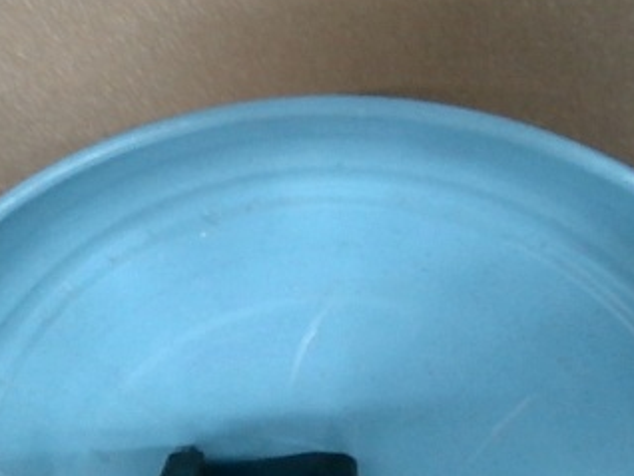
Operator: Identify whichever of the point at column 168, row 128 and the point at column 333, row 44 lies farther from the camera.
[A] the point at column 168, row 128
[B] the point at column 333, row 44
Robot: B
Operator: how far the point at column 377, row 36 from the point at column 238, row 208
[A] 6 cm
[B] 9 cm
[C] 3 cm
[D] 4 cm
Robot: D
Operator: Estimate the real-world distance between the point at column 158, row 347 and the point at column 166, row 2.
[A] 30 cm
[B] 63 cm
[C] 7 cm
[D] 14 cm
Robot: C
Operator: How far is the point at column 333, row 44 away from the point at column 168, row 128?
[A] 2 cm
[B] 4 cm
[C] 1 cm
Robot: B
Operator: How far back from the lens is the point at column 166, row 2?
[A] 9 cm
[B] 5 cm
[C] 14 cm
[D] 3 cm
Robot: C
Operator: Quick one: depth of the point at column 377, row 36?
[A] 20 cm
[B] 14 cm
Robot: B
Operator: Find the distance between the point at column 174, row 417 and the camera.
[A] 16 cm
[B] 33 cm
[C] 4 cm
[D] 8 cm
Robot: A
